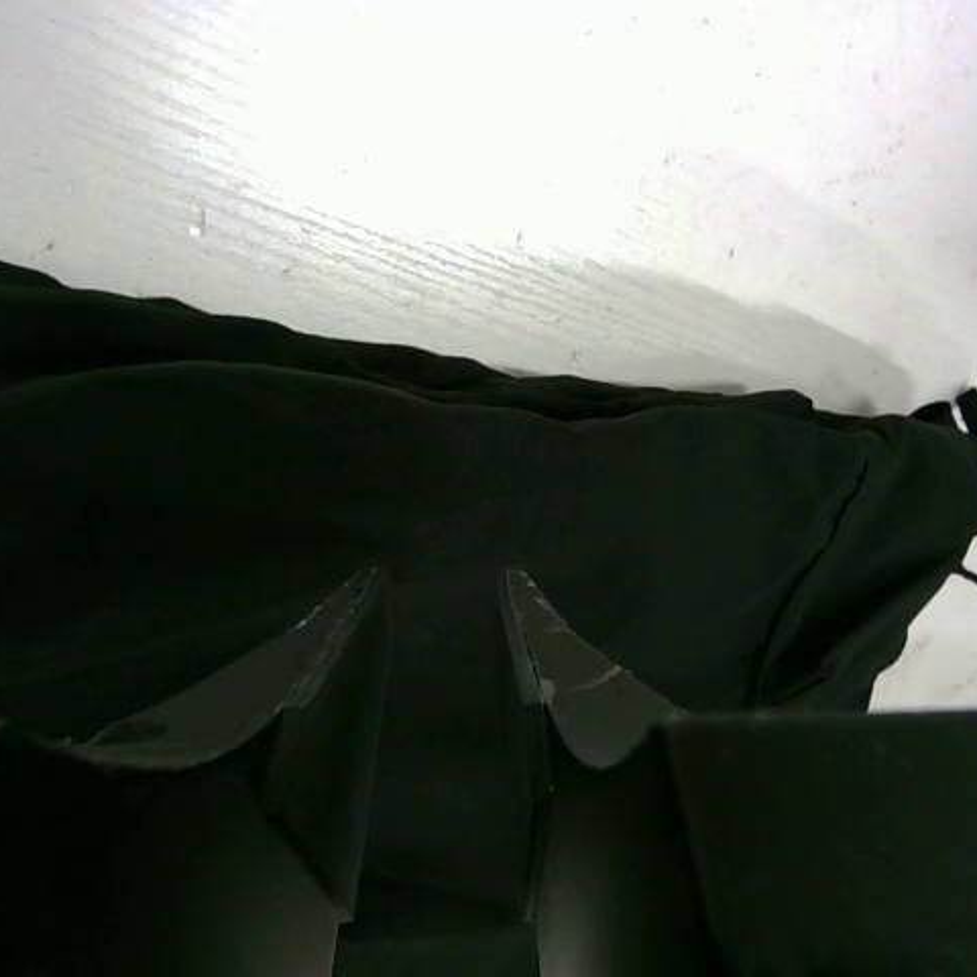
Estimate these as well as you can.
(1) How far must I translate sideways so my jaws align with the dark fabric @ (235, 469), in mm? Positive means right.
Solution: -48
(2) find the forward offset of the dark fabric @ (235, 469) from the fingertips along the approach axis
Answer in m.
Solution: 0.033
